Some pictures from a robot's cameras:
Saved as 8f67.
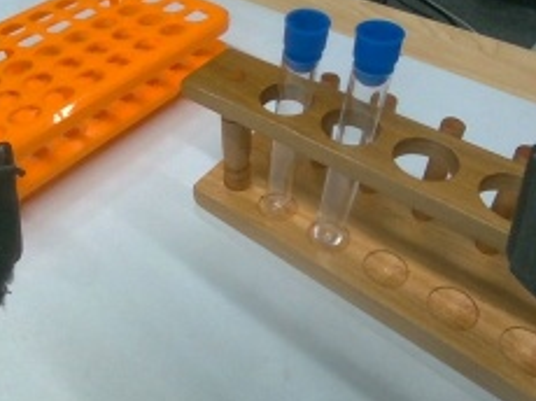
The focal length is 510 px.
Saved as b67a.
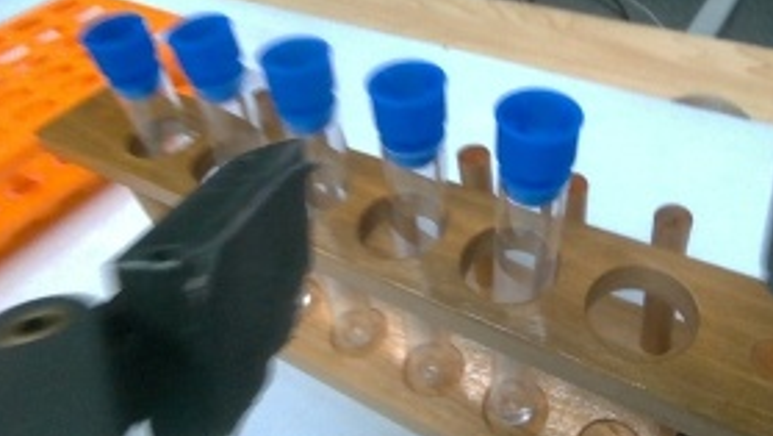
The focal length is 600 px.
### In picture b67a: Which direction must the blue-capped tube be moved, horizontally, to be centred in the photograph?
right

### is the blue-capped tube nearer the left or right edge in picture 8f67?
right

